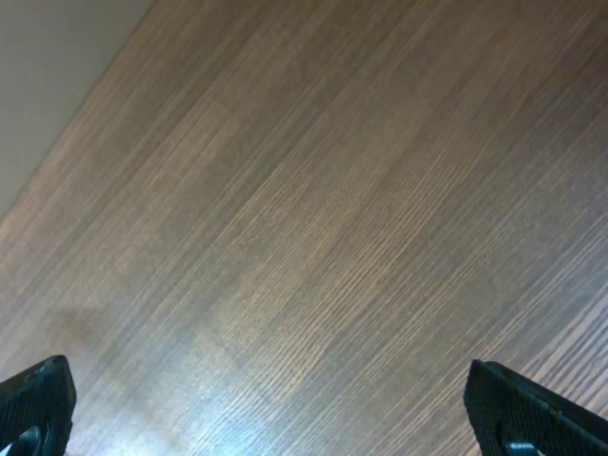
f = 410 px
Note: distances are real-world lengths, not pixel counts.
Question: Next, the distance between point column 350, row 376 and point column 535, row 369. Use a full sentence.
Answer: The Euclidean distance from point column 350, row 376 to point column 535, row 369 measures 13.1 cm.

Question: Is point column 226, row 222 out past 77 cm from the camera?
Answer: nope

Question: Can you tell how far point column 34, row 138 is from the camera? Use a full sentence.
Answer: Point column 34, row 138 lies at roughly 44.6 cm from the camera.

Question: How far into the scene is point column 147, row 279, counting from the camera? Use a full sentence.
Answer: The range from the camera to point column 147, row 279 is 39.6 cm.

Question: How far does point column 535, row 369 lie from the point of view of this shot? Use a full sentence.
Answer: The distance from the camera to point column 535, row 369 comes out to 29.6 cm.

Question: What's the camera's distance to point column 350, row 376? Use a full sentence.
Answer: Point column 350, row 376 lies at roughly 32.8 cm from the camera.

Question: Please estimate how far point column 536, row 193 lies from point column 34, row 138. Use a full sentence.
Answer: The direct distance between point column 536, row 193 and point column 34, row 138 works out to 50.2 cm.

